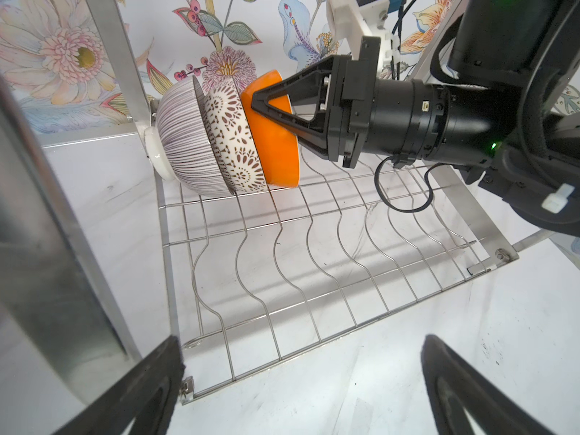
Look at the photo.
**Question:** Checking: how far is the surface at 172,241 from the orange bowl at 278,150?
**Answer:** Around 15.5 cm

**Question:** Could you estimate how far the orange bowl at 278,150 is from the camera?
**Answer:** Around 22.7 cm

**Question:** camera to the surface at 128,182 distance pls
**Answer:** Around 30.6 cm

